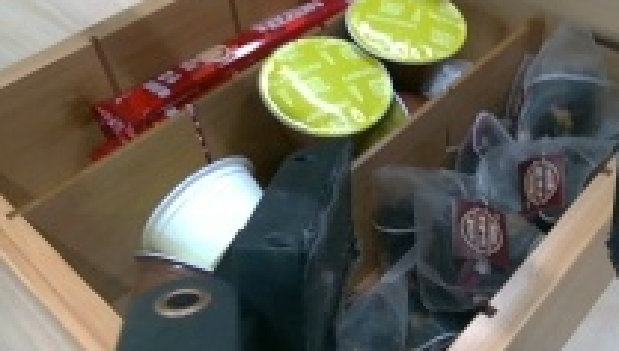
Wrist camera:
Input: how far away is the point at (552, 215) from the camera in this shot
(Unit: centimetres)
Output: 21.2 centimetres
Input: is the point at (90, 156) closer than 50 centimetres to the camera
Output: yes
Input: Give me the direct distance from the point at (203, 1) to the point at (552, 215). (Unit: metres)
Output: 0.199 metres
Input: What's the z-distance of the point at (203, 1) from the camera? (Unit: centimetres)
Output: 32.3 centimetres
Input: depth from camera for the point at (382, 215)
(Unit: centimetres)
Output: 24.3 centimetres
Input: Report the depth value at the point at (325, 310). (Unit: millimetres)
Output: 83 millimetres
